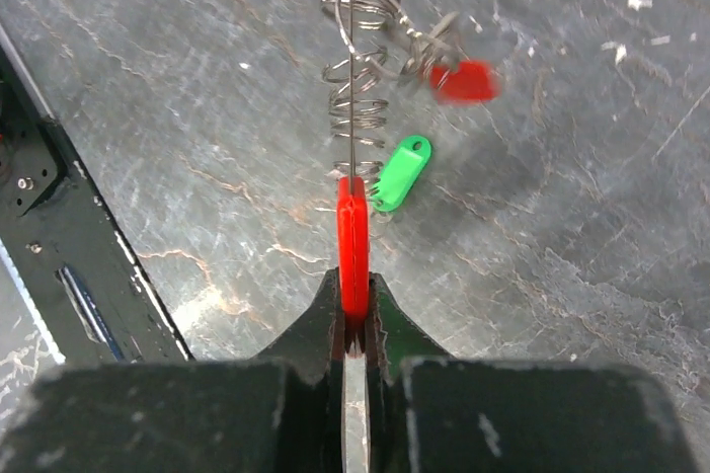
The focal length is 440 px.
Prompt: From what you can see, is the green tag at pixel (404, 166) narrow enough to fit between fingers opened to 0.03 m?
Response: yes

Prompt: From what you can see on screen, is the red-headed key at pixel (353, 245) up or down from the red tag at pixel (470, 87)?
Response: down

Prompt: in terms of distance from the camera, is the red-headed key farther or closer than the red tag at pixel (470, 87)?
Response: closer

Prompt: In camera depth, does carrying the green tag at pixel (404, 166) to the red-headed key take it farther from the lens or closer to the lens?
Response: closer

